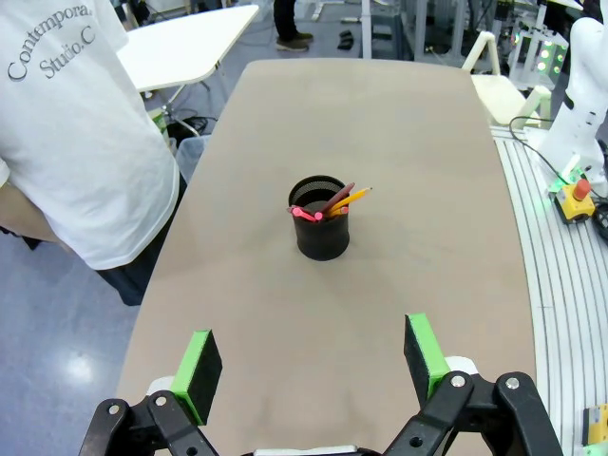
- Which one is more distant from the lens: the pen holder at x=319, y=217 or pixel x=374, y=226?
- Pixel x=374, y=226, it's more distant.
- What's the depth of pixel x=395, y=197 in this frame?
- It's about 0.575 m away.
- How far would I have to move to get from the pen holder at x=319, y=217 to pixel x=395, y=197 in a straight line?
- About 0.201 m apart.
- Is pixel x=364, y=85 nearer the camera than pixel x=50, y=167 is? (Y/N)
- N
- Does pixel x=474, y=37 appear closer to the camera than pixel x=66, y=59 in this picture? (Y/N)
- N
